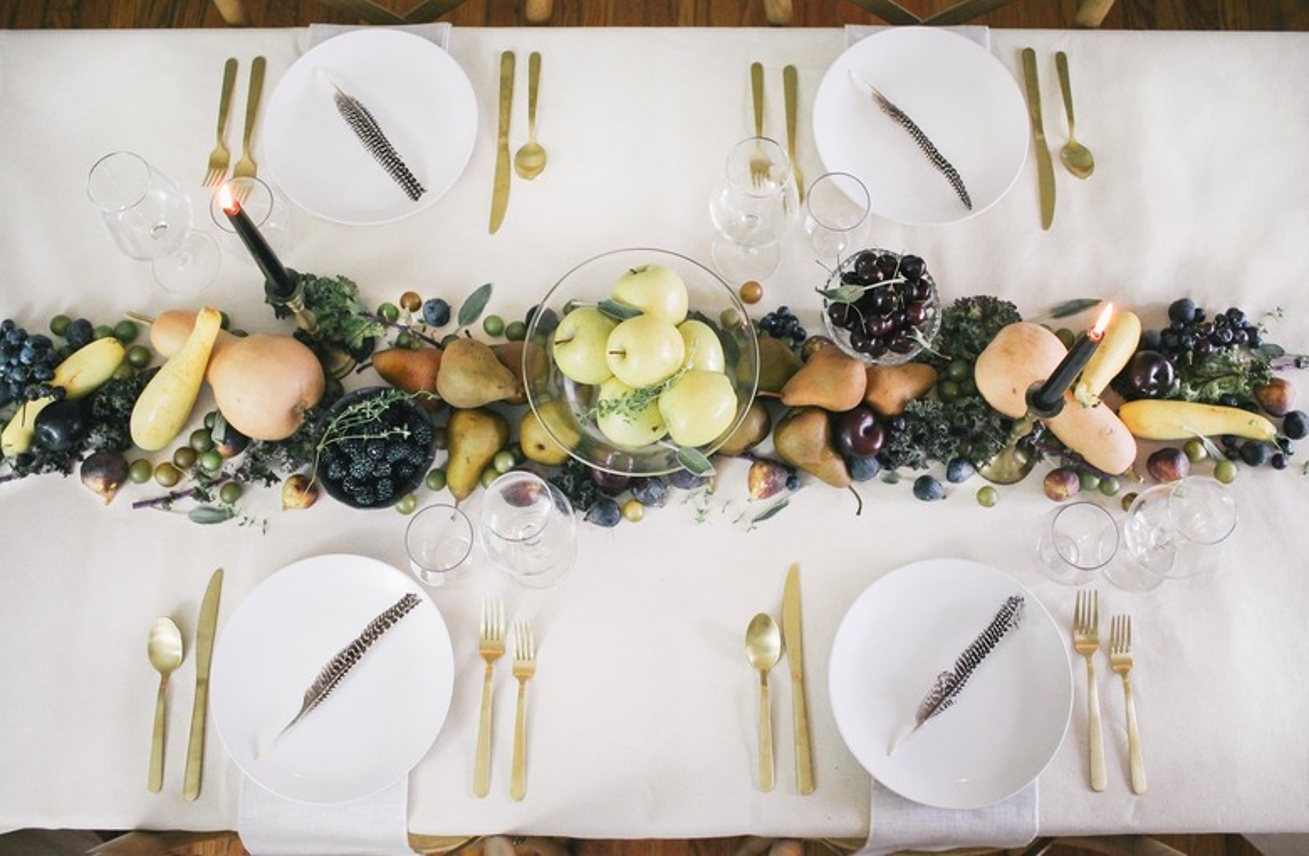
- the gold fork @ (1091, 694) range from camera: 117 centimeters
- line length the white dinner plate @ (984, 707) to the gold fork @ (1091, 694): 12 centimeters
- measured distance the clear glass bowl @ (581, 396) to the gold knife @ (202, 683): 51 centimeters
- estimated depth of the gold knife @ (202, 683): 117 centimeters
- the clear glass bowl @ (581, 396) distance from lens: 112 centimeters
